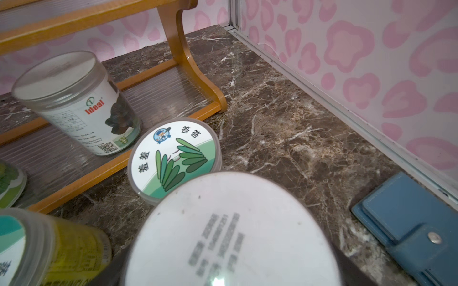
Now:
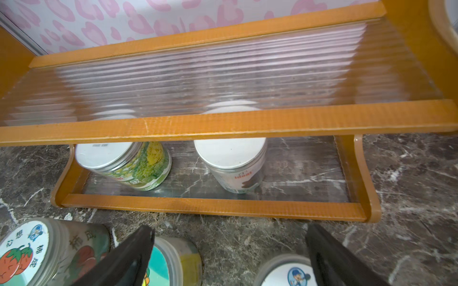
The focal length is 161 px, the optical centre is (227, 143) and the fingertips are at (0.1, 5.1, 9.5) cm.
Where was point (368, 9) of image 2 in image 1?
out of view
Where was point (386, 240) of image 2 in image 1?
[242, 115]
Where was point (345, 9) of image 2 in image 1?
out of view
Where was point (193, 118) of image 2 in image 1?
out of view
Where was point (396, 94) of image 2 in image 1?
out of view
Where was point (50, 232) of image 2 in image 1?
out of view
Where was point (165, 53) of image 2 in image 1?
out of view
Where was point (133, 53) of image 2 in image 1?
out of view
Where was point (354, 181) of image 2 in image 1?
[206, 91]
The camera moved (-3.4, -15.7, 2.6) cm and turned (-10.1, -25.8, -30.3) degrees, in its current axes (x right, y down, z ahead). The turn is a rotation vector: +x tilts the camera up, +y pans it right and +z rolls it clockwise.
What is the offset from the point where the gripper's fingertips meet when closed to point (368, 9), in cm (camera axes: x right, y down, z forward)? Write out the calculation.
Match in image 1: out of view, so can't triangulate
Estimated depth ~ 16.8 cm
Right of the camera ~ 14.8 cm
Down from the camera ~ -13.2 cm
Offset = (right, down, depth) - fingertips = (14.8, -13.2, 16.8) - (0.1, 5.1, 9.5) = (14.7, -18.3, 7.3) cm
Is that point where the fingertips would close? no
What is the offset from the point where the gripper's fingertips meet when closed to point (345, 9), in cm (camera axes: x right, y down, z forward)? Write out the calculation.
Match in image 1: out of view, so can't triangulate
Estimated depth ~ 17.3 cm
Right of the camera ~ 12.8 cm
Down from the camera ~ -13.6 cm
Offset = (right, down, depth) - fingertips = (12.8, -13.6, 17.3) - (0.1, 5.1, 9.5) = (12.7, -18.7, 7.8) cm
Is that point where the fingertips would close? no
